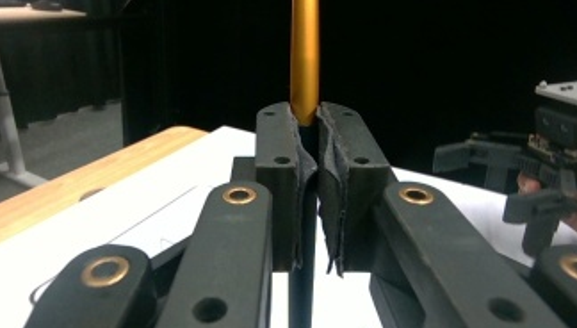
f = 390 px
Which sits in front relative to the camera, pixel (47, 205) or pixel (66, 20)?
pixel (47, 205)
Depth of pixel (134, 155) from the viewer?
about 57.1 cm
From the camera, how far is pixel (209, 15)?
about 128.9 cm
depth of pixel (145, 211)
about 41.6 cm
Distance of pixel (154, 186) from the lens?
about 46.6 cm
I'd like the distance from the camera to pixel (563, 191).
about 30.1 cm
